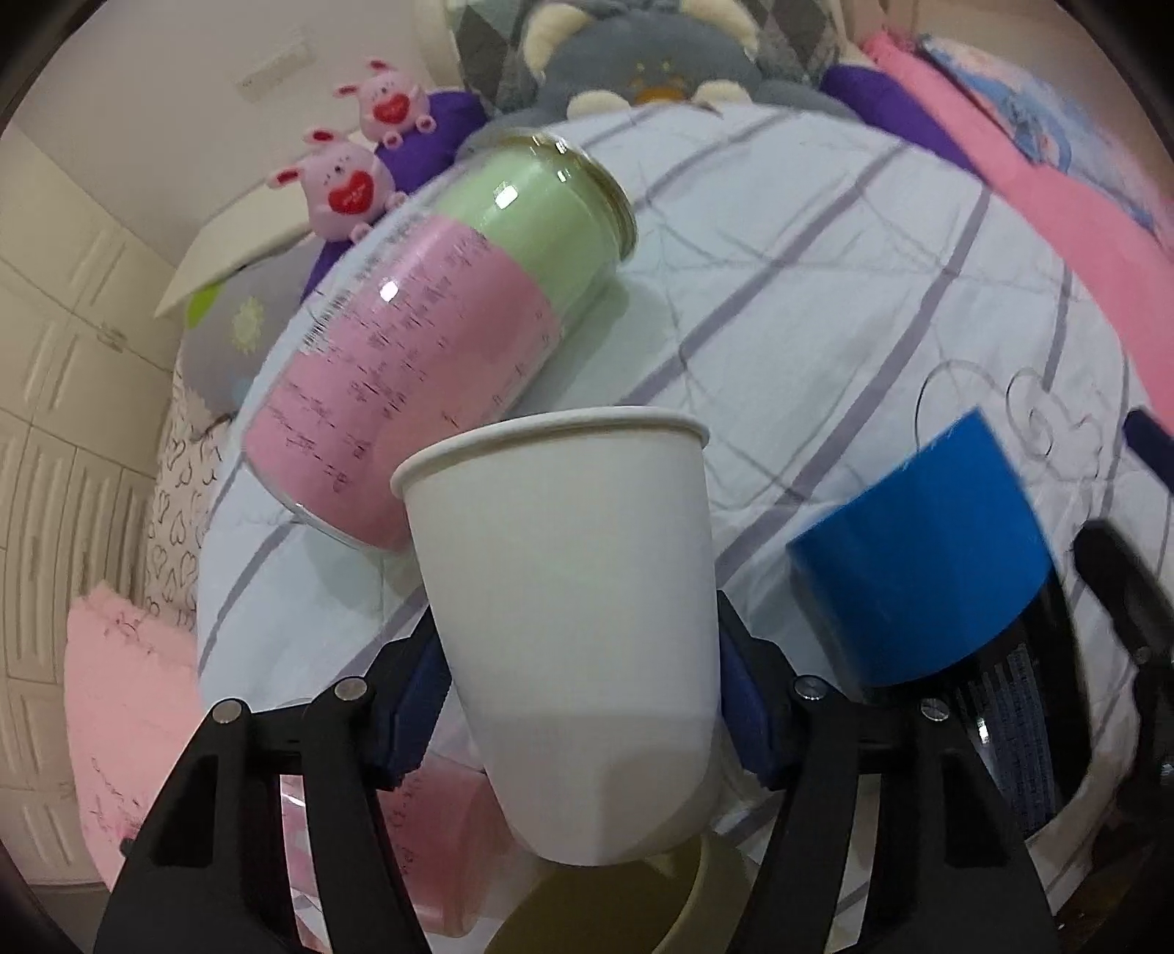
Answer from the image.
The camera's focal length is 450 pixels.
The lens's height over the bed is 5.3 inches.
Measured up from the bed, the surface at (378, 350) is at 2.3 inches.
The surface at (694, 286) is 0.0 inches above the bed.
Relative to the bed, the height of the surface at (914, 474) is 2.2 inches.
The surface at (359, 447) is 2.0 inches above the bed.
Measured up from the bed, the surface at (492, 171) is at 2.4 inches.
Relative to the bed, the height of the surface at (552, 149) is 2.4 inches.
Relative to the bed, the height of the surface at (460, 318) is 2.0 inches.
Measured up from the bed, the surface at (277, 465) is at 2.4 inches.
